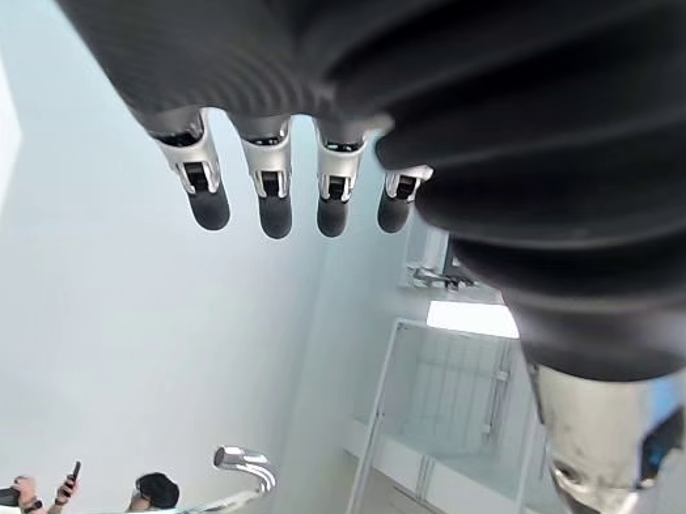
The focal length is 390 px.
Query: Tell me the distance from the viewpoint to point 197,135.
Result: Depth: 0.113 m.
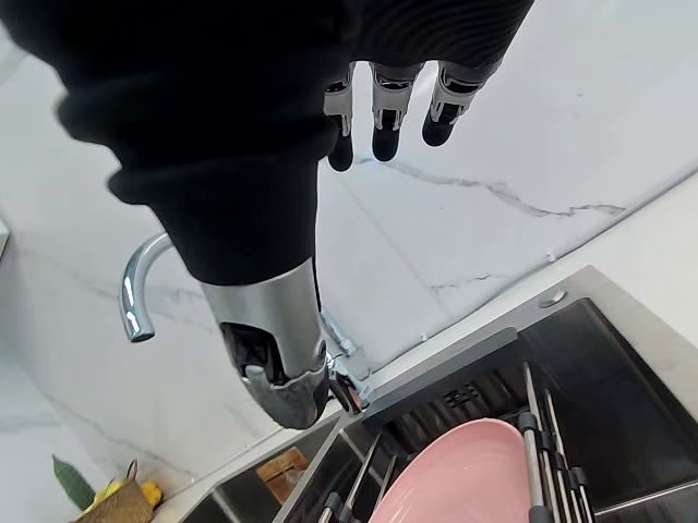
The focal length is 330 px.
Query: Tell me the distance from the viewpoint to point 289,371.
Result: Depth: 0.094 m.
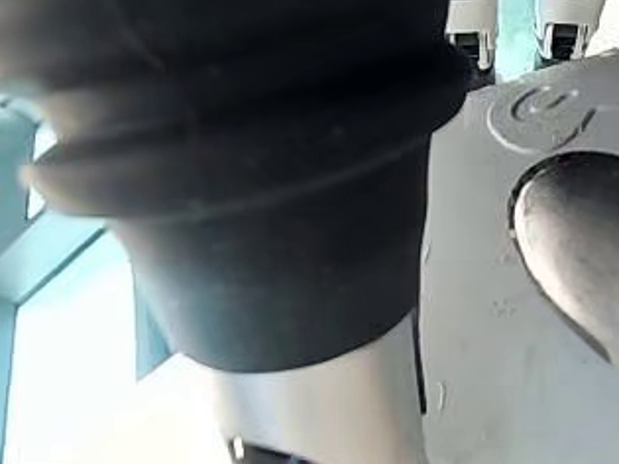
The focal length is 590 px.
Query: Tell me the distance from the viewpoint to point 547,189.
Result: Depth: 0.079 m.
